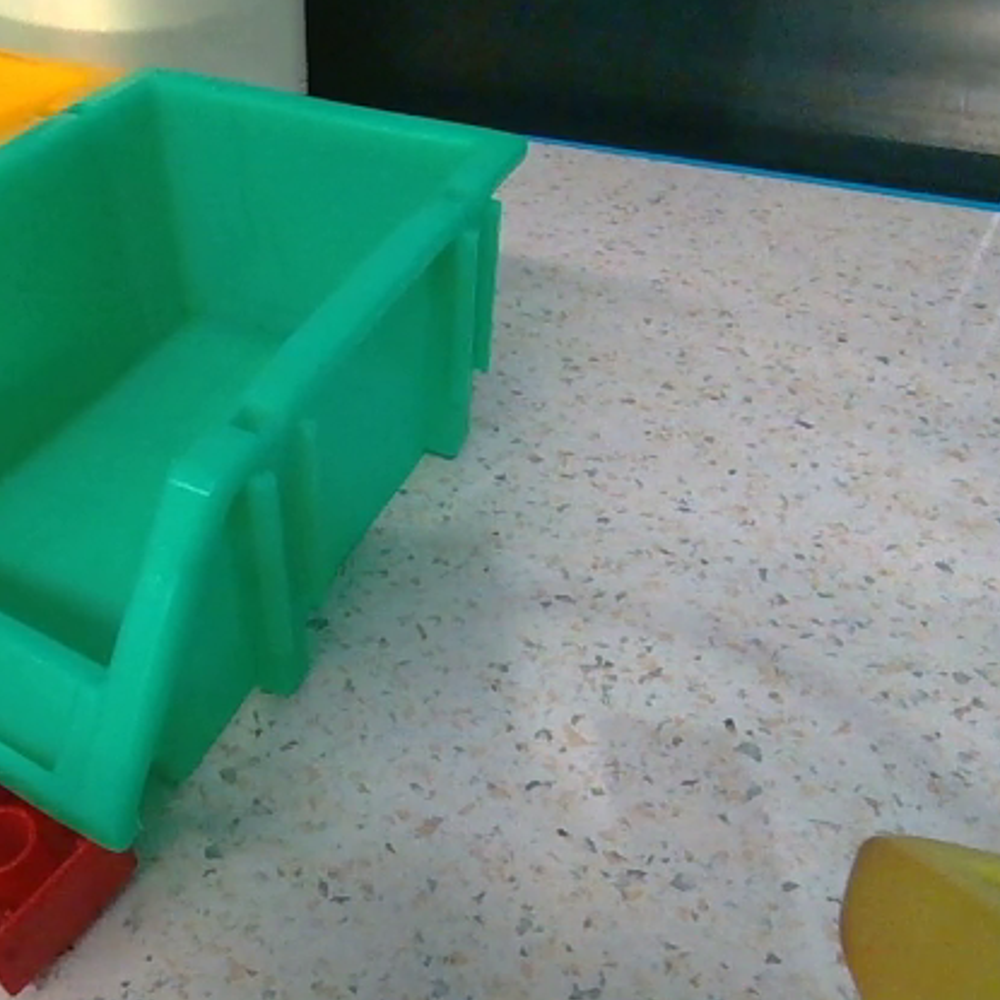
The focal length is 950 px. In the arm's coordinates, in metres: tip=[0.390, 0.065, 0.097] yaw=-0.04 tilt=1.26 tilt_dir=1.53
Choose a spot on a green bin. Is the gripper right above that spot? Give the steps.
Green bin: at (285, 471)
Going straight down, the gripper lands: below the picture
Gap right in the picture ~ -0.015 m
Gap up in the picture ~ 0.090 m
Picture right, in the arm's axes = (cos(yaw), sin(yaw)) = (cos(-0.04), sin(-0.04)) = (0.999, -0.040)
Picture up, in the arm's axes = (-sin(yaw), cos(yaw)) = (0.040, 0.999)
Move = gap right * picture right + gap up * picture up = -0.015 * (0.999, -0.040) + 0.090 * (0.040, 0.999) = (-0.011, 0.091) m
Goal = tip + move = (0.390, 0.065) + (-0.011, 0.091) = (0.379, 0.156) m
Length of the move = sqrt((-0.011)**2 + 0.091**2) = 0.092 m
Lined up (within 0.02 m)? 0.092 >= 0.02, so no
